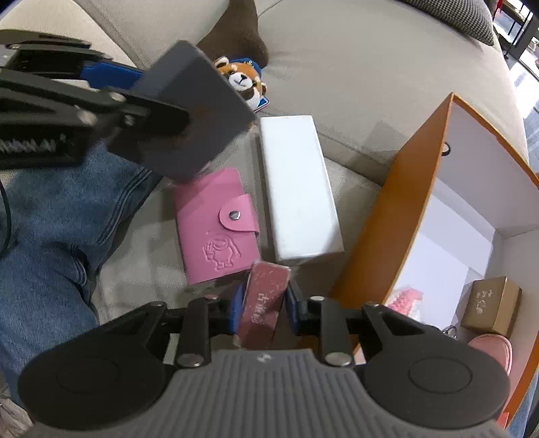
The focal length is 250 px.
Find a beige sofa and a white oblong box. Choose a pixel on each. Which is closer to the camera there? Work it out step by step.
Beige sofa: pixel (354, 67), depth ≈ 29.2 cm
White oblong box: pixel (298, 192), depth ≈ 22.4 cm
Compare the depths: 22.4 < 29.2
Closer to the camera: white oblong box
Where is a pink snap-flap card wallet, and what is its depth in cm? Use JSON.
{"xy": [215, 229], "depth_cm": 23.3}
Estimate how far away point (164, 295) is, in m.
0.245
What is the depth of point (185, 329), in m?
0.072
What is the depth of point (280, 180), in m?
0.228
